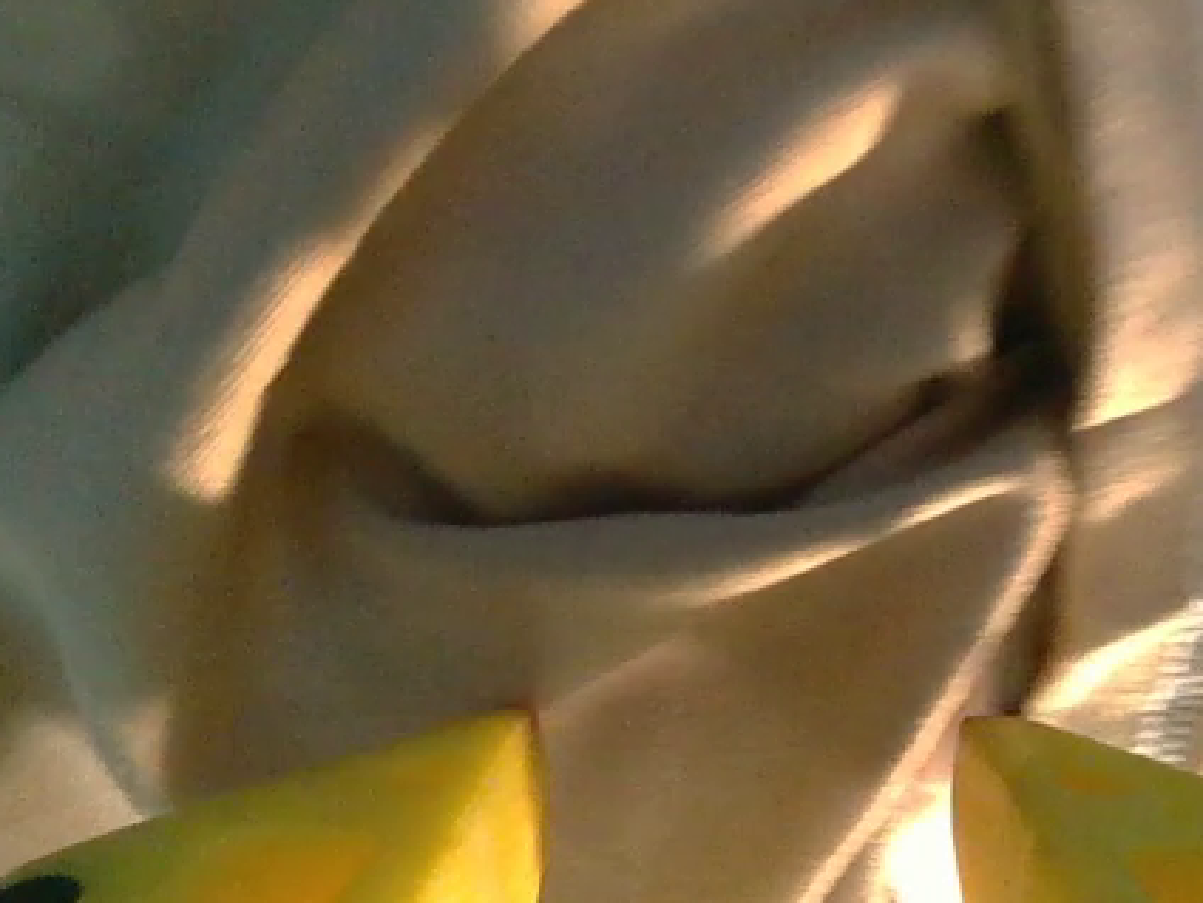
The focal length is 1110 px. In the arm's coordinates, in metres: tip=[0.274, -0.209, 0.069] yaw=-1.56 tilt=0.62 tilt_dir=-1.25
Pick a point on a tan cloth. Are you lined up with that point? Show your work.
Tan cloth: at (571, 191)
Going straight down, the gripper lands at: (738, 765)
Gap right in the image ≈ -0.011 m
Gap up in the image ≈ 0.049 m
Image right, in the arm's axes = (cos(yaw), sin(yaw)) = (cos(-1.56), sin(-1.56)) = (0.011, -1.000)
Image up, in the arm's axes = (-sin(yaw), cos(yaw)) = (1.000, 0.011)
Move = gap right * image right + gap up * image up = -0.011 * (0.011, -1.000) + 0.049 * (1.000, 0.011) = (0.049, 0.012) m
Goal = tip + move = (0.274, -0.209) + (0.049, 0.012) = (0.323, -0.197) m
Distance to move = sqrt(0.049^2 + 0.012^2) = 0.050 m
Lined up (within 0.02 m)? 0.050 >= 0.02, so no
